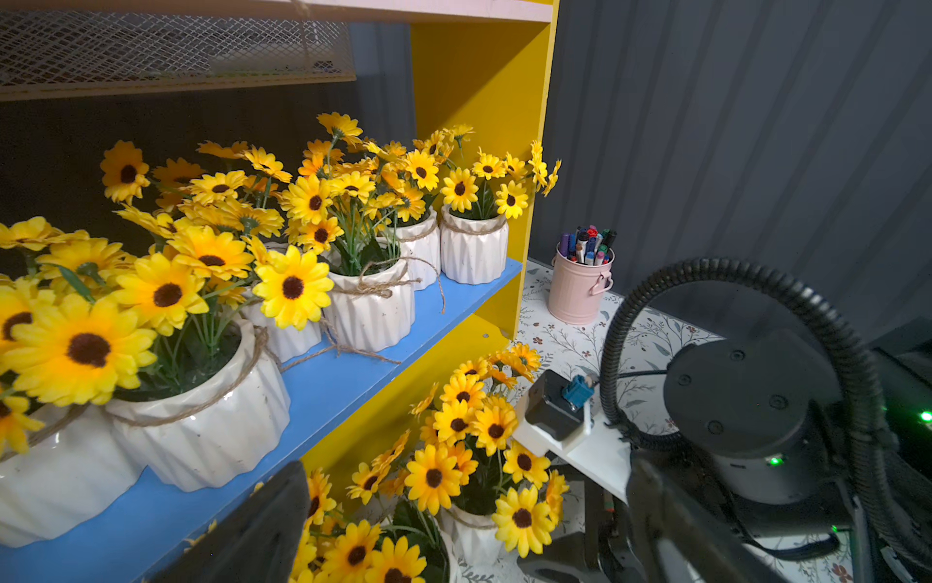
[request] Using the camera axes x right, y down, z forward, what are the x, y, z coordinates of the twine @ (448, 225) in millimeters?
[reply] (-21, -74, 394)
